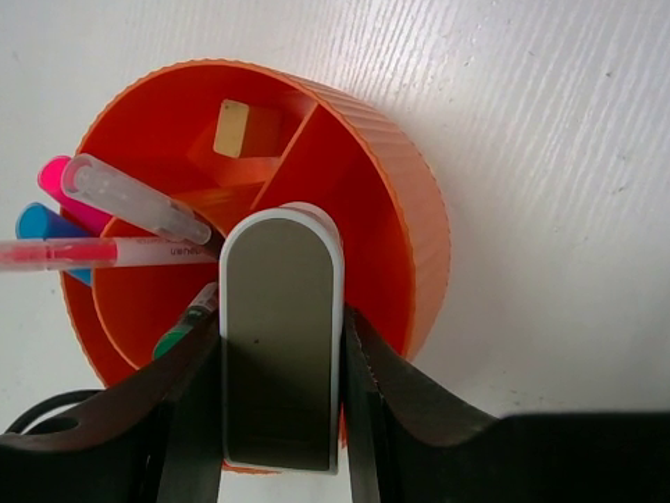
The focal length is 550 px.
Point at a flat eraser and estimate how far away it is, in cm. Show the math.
Pixel: (281, 314)
Edge pixels: (282, 206), (282, 471)
Apparent span = 471 − 206 = 265 px
True span ≈ 6.2 cm
Depth = focal length × true span ÷ apparent span = 550 × 6.2 ÷ 265 = 12.9 cm
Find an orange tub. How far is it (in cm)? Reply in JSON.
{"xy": [405, 196], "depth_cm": 16.8}
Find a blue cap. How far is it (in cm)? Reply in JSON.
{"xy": [32, 220], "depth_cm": 19.6}
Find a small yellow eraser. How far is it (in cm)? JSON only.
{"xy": [231, 128], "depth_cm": 21.1}
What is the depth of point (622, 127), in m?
0.215
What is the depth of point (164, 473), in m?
0.079
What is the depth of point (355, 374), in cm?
11.0
